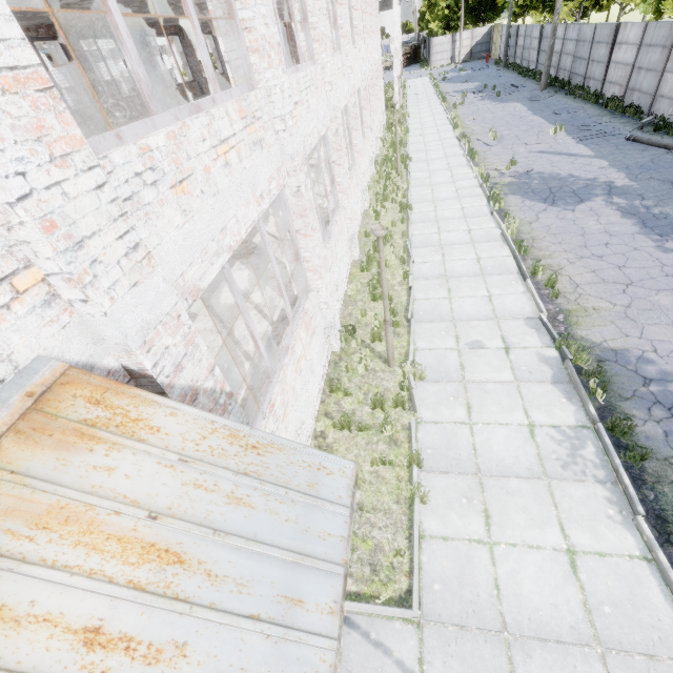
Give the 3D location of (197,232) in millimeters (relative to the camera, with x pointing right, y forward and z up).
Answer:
(-1351, 3262, 1004)

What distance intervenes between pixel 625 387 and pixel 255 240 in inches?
414

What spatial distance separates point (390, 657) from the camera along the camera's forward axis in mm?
4121

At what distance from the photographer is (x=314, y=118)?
24.6ft

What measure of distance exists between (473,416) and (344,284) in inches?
216

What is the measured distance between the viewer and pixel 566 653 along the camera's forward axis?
3.90 meters

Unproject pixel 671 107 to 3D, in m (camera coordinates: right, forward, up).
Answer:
(16.17, 16.25, 11.04)

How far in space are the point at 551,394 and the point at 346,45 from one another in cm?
1255

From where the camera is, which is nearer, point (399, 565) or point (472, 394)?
point (399, 565)

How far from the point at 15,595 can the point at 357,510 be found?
191 inches

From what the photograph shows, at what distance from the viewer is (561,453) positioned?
18.4ft

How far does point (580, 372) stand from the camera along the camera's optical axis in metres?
6.70

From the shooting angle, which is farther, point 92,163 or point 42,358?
point 92,163

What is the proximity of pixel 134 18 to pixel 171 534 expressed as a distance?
2056 centimetres

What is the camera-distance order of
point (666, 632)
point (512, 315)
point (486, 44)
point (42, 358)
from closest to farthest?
point (42, 358), point (666, 632), point (512, 315), point (486, 44)

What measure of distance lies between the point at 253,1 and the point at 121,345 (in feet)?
15.9

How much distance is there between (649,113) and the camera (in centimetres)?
1773

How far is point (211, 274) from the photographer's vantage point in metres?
3.48

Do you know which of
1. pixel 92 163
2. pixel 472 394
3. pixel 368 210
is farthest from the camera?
pixel 368 210

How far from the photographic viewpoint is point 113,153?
236 centimetres

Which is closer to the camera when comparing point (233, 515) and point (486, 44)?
point (233, 515)

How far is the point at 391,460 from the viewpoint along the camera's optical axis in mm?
5773

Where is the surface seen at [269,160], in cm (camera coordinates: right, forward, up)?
(-99, 501, 262)
